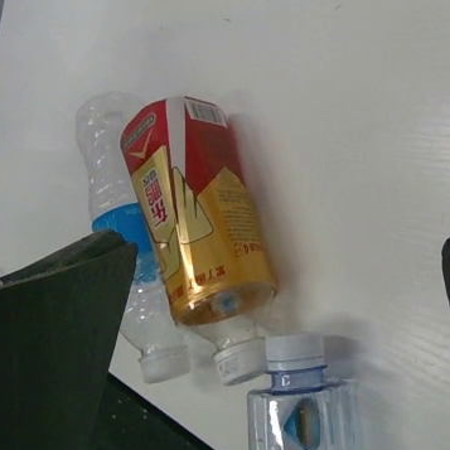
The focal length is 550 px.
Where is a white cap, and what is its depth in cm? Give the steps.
Pixel: (294, 351)
Edge pixels: (266, 355), (323, 349)
Apparent size = sqrt((323 - 266)^2 + (355 - 349)^2) = 57 px
True size ≈ 3.1 cm
Distance from the camera = focal length * true size / apparent size = 550 * 3.1 / 57 = 29.9 cm
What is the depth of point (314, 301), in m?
0.33
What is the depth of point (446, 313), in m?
0.27
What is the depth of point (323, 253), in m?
0.33
